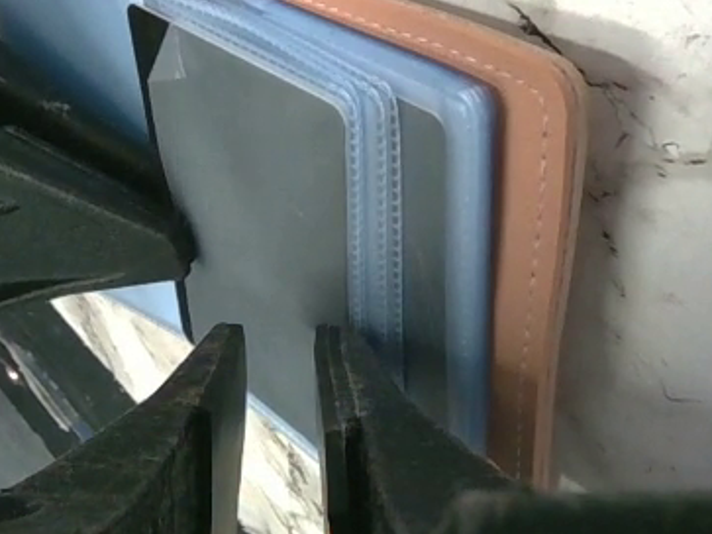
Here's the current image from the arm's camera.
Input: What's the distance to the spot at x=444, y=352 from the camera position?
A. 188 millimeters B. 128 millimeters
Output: B.
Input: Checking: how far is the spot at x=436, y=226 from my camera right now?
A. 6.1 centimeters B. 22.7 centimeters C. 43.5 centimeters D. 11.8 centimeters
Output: D.
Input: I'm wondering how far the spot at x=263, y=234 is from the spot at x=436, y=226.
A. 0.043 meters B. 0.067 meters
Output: A.
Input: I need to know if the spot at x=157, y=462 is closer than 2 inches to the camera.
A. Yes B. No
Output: B.
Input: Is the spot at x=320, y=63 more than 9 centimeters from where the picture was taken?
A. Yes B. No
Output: A.
